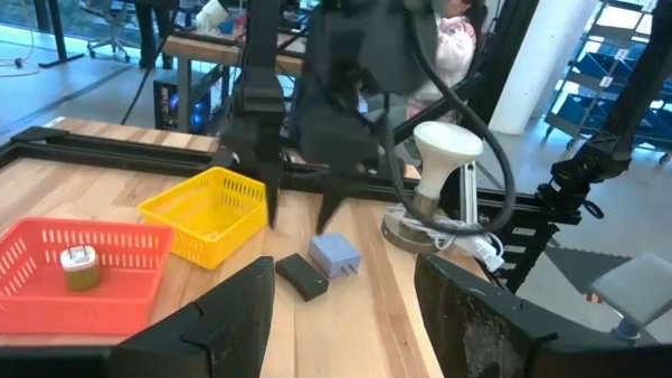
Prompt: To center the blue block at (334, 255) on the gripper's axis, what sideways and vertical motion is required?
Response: In the end effector's frame, pointing the fingers straight at the blue block at (334, 255) calls for a shift of 11 mm to the right and 159 mm down.

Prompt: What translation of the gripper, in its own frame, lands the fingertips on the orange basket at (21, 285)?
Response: Move the gripper 305 mm to the left, 142 mm down and 211 mm forward.

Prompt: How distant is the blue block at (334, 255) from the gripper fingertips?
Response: Close to 347 mm.

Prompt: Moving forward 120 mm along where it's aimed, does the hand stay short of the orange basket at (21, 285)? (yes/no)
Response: yes

